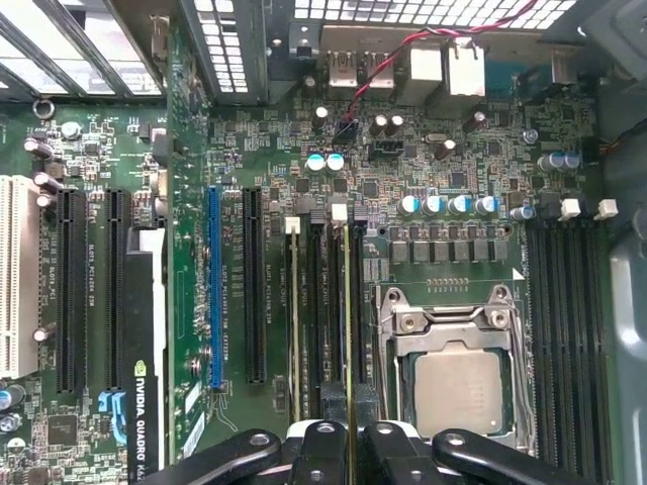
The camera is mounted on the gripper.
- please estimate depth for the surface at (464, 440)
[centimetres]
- approx. 10.8 cm
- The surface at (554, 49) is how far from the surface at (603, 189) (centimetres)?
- approx. 8.0 cm
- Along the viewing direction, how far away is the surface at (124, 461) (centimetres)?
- approx. 17.7 cm
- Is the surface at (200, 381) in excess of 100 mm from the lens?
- yes
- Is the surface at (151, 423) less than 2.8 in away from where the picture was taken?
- no
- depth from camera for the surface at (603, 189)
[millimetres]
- approx. 214 mm
